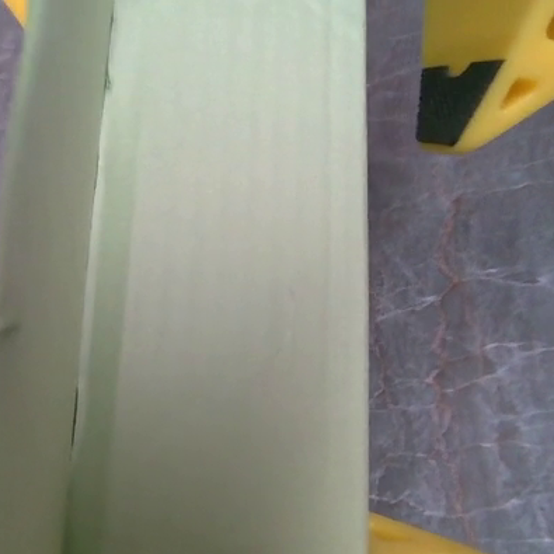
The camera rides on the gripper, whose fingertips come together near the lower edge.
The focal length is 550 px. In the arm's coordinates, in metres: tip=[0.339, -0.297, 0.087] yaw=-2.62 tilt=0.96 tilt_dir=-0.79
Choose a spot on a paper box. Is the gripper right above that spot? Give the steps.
Paper box: pixel (220, 333)
Spot straight below the gripper: (206, 536)
Offset right in the image: about 0.018 m
Offset up in the image: about 0.017 m
Image right, in the arm's axes = (cos(yaw), sin(yaw)) = (cos(-2.62), sin(-2.62)) = (-0.867, -0.498)
Image up, in the arm's axes = (-sin(yaw), cos(yaw)) = (0.498, -0.867)
Move = offset right * image right + offset up * image up = 0.018 * (-0.867, -0.498) + 0.017 * (0.498, -0.867) = (-0.007, -0.024) m
Target = tip + move = (0.339, -0.297) + (-0.007, -0.024) = (0.332, -0.321) m
Length of the move = sqrt((-0.007)^2 + (-0.024)^2) = 0.025 m
Lined up (within 0.02 m)? 0.025 >= 0.02, so no
